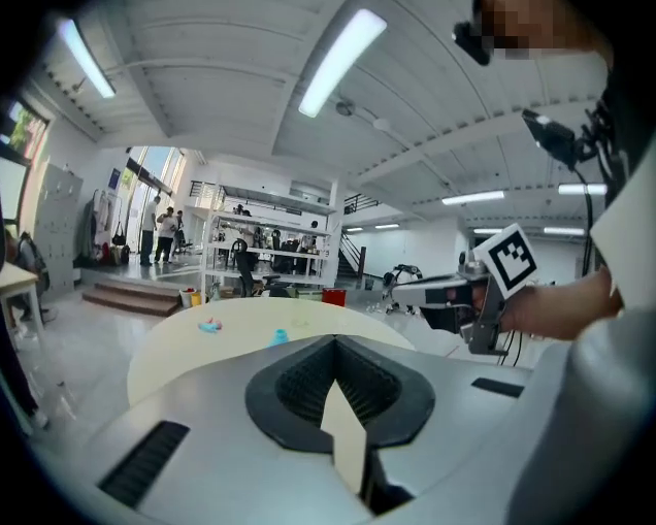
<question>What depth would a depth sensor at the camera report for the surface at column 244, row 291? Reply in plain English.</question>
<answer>Looks like 1.65 m.</answer>
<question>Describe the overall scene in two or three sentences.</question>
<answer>A wrist or gripper camera looks out over a pale, rounded table in a bright, white-walled indoor space with long ceiling lights. A person on the right has an arm extended with a device bearing a black-and-white square marker, and a couple of small blue items sit on the table. In the background there are white metal shelves, steps up to a raised area, and people standing near tall windows.</answer>
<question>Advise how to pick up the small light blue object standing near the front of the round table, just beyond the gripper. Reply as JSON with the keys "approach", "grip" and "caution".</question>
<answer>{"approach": "move forward slowly over the tabletop with the jaws open and line them up on either side of the object", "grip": "close gently around its sides, using only as much force as needed to lift it", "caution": "avoid pressing into the table or knocking the object over"}</answer>
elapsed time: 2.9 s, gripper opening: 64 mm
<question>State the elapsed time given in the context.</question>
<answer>The elapsed time is 2.9 s.</answer>
